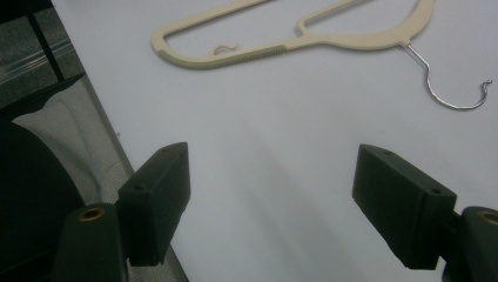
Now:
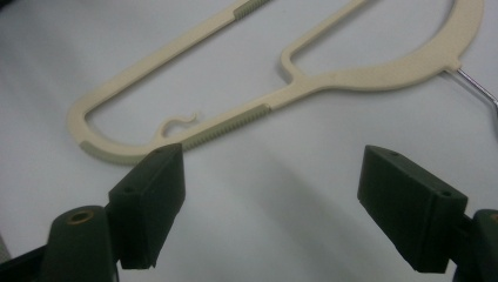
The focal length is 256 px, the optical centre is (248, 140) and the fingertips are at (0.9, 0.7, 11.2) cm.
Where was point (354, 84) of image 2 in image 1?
[341, 42]
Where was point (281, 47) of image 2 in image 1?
[299, 17]
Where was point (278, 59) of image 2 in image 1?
[296, 23]
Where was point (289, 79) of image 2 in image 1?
[301, 35]
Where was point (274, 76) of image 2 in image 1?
[291, 33]
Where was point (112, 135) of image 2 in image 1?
[180, 50]
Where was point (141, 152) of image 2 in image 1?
[199, 61]
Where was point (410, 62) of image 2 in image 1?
[379, 36]
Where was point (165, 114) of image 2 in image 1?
[217, 42]
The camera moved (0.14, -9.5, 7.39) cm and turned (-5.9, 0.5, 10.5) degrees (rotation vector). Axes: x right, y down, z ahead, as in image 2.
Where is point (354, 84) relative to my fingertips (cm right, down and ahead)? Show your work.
Same point in image 1: (341, 42)
Lens distortion: small
With the camera's turn undone = (341, 42) rotated by (5.9, -0.5, -10.5) degrees = (320, -5)
Disparity in y = -5 − 84 = -89 px
Pixels from centre = -5 − 140 = -145 px
Depth = (focal length × move down − pixels from centre × move ahead) ÷ disparity = (256 × (-9.5) − (-145) × 7.39) ÷ (-89) = (-2432 − (-1071.55)) ÷ (-89) = -1360.45 ÷ (-89) = 15.3 cm
Right of the camera = (x − centre x) × depth ÷ focal length = (354 − 248) × 15.3 ÷ 256 = 6.3 cm
Down from the camera = (y − centre y) × depth ÷ focal length = (84 − 140) × 15.3 ÷ 256 = -3.3 cm
From the fingertips = (right, down, depth) − fingertips = (6.3, -3.3, 15.3) − (0.9, 0.7, 11.2) = (5.4, -4.0, 4.1) cm
If I closed now, would that point be between the fingertips? no
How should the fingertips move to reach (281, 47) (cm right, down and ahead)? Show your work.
Same point in image 1: (299, 17)
Lens distortion: small
With the camera's turn undone = (299, 17) rotated by (5.9, -0.5, -10.5) degrees = (273, -25)
Disparity in y = -25 − 47 = -72 px
Pixels from centre = -25 − 140 = -165 px
Depth = (focal length × move down − pixels from centre × move ahead) ÷ disparity = (256 × (-9.5) − (-165) × 7.39) ÷ (-72) = (-2432 − (-1219.35)) ÷ (-72) = -1212.65 ÷ (-72) = 16.8 cm
Right of the camera = (x − centre x) × depth ÷ focal length = (281 − 248) × 16.8 ÷ 256 = 2.2 cm
Down from the camera = (y − centre y) × depth ÷ focal length = (47 − 140) × 16.8 ÷ 256 = -6.1 cm
From the fingertips = (right, down, depth) − fingertips = (2.2, -6.1, 16.8) − (0.9, 0.7, 11.2) = (1.3, -6.8, 5.6) cm
If I closed now, would that point be between the fingertips? no
